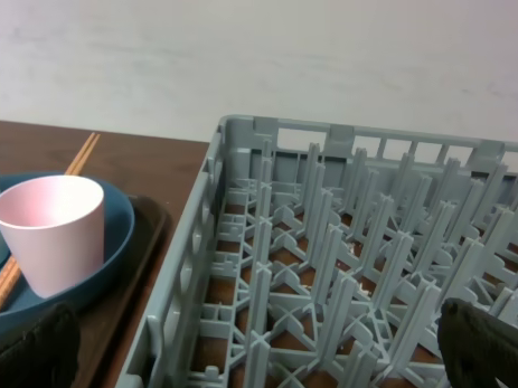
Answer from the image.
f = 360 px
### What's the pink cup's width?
2.9 in.

